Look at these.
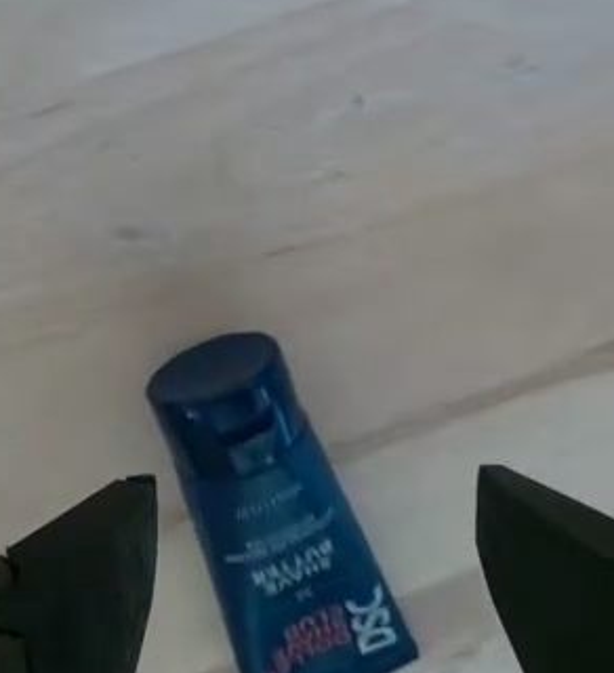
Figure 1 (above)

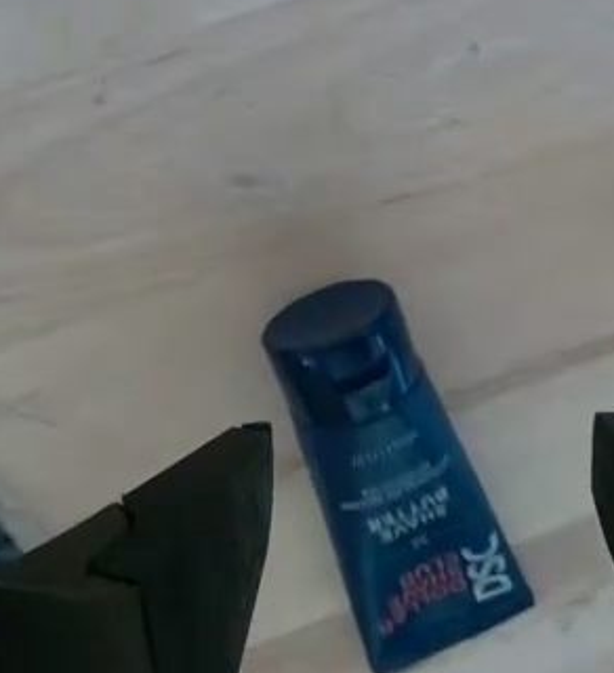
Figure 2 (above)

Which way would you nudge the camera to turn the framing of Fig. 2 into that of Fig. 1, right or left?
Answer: Right.
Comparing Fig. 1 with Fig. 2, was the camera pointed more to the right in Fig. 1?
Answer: Yes.
